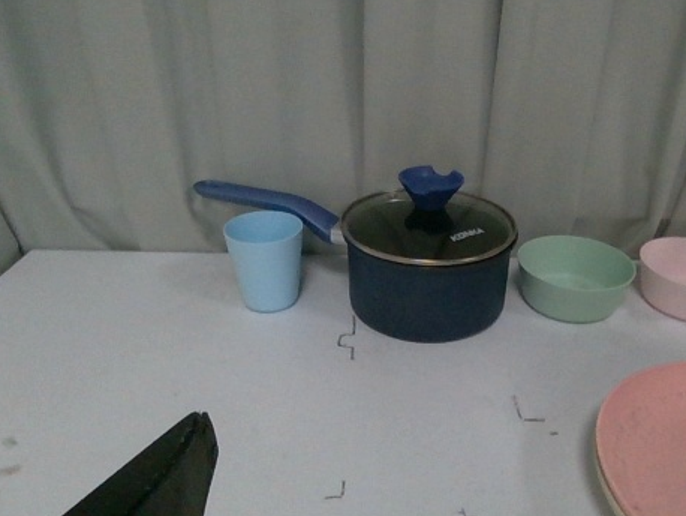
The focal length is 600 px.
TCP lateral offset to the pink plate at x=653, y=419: 19.7 cm to the right
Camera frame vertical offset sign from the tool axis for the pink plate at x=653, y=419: Down
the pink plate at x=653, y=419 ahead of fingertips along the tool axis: 27.7 cm
